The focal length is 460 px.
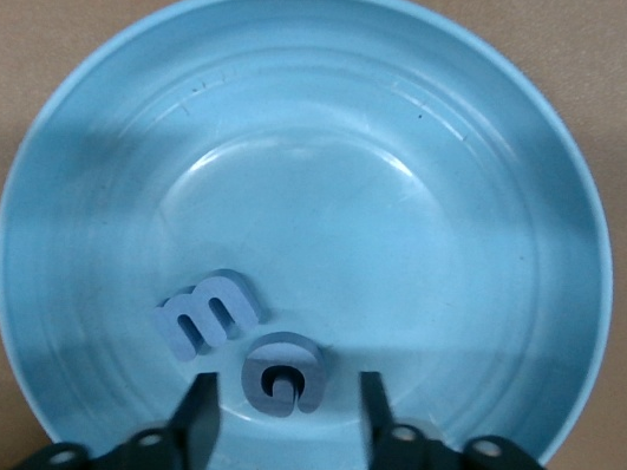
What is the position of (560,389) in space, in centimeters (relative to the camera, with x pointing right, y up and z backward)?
(8.2, -5.1, -15.1)

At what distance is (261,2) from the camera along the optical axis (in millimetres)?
128

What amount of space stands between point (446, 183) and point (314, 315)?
66 mm

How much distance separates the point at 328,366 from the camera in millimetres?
173

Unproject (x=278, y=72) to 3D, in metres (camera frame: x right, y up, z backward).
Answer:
(-0.011, 0.052, -0.145)

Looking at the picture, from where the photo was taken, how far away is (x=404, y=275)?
163 mm

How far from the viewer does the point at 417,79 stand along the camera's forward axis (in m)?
0.139

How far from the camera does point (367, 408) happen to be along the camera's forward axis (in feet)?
0.433

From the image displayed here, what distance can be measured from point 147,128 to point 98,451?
11.9cm

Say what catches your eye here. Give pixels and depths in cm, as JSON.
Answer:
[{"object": "blue plate", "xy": [411, 181], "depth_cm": 15.4}]

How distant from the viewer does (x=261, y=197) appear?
0.160 m

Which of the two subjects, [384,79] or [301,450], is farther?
[301,450]

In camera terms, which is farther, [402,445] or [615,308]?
[615,308]

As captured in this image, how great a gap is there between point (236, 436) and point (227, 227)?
83mm

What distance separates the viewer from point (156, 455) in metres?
0.109

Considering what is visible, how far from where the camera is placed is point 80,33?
0.513 feet

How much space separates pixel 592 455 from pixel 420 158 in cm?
14.2
